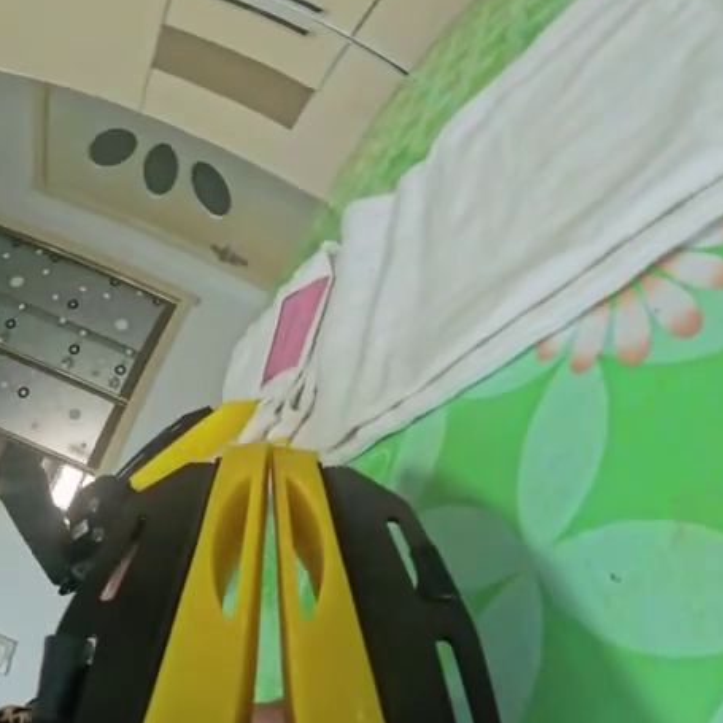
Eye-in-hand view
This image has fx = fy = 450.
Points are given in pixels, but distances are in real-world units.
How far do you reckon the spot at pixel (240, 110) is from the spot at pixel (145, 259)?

Roughly 1.76 m.

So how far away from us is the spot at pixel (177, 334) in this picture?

Roughly 2.72 m.

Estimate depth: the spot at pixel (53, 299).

Roughly 2.43 m.

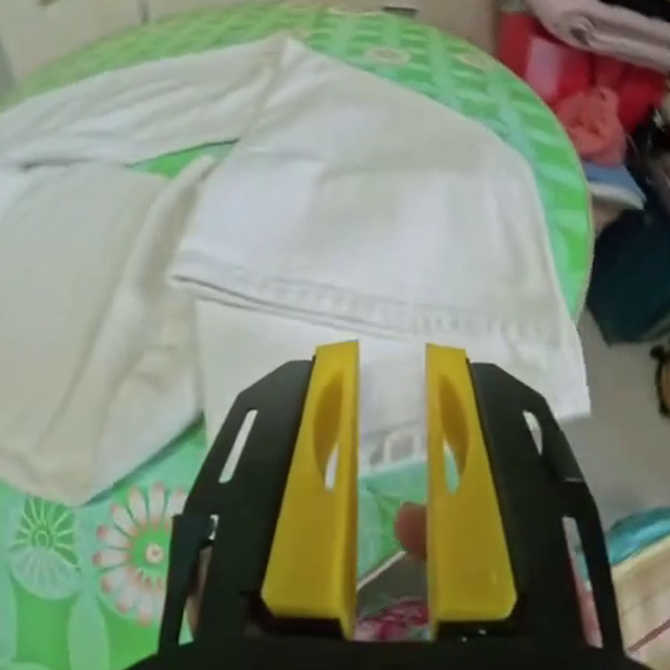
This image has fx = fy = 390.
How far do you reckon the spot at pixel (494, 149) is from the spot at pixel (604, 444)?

Roughly 1.22 m.

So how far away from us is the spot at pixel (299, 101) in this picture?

Roughly 0.46 m.

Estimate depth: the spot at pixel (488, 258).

Roughly 0.33 m.

